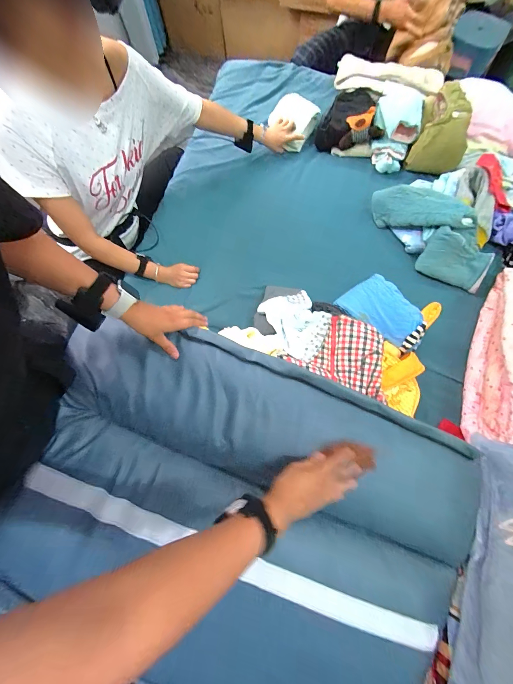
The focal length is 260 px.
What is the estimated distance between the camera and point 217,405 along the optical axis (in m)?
0.488

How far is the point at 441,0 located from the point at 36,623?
1.886m

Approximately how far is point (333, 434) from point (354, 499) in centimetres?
14.2

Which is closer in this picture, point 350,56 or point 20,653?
point 20,653

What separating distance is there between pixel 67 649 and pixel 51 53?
85.2 centimetres

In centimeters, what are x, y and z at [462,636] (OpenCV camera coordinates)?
(35.1, 50.2, 43.5)

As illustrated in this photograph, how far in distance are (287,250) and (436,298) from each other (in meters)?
0.571

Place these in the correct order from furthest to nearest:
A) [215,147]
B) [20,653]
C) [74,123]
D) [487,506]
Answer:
[215,147] → [74,123] → [487,506] → [20,653]

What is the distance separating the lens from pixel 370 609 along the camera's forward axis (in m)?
0.429

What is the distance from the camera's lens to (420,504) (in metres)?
0.509

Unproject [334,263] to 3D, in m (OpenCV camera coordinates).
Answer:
(0.312, -0.312, 1.013)

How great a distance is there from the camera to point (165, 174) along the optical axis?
1.075 metres

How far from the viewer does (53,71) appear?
0.504m

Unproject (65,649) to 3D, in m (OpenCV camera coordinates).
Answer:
(-0.135, 0.218, 0.181)

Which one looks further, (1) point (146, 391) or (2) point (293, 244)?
(2) point (293, 244)

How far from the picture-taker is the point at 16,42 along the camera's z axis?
466 mm

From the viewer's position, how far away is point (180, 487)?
0.467m

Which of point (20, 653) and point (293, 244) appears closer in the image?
point (20, 653)

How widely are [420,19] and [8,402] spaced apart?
1836mm

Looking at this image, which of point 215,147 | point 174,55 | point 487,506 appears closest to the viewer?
point 487,506

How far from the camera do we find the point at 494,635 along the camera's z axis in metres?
0.409

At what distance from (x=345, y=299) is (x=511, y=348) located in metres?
0.412

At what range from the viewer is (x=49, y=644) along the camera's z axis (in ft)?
0.581
